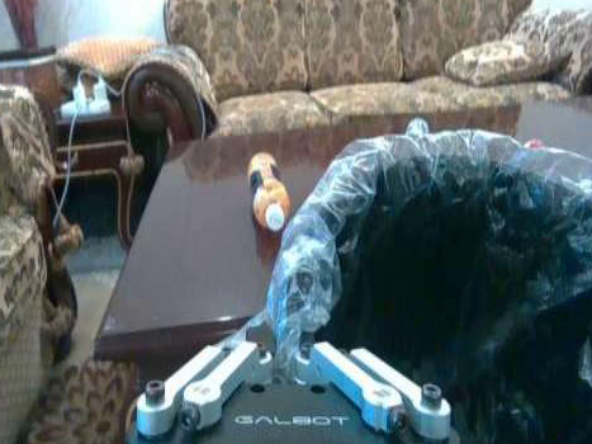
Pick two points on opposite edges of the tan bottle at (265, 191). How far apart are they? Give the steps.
Physical span ≈ 5.9 cm
Edge pixels: (252, 194), (285, 189)
Span in the image = √((285 - 252)² + (194 - 189)²) = 33 px
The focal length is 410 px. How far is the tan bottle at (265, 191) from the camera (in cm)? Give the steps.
Distance from the camera = focal length · physical span / span in the image = 410 · 5.9 / 33 = 73.3 cm
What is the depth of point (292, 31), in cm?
224.3
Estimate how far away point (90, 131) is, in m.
1.792
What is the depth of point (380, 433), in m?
0.115
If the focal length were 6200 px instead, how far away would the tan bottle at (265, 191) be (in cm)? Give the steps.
Distance from the camera = focal length · physical span / span in the image = 6200 · 5.9 / 33 = 1108.5 cm
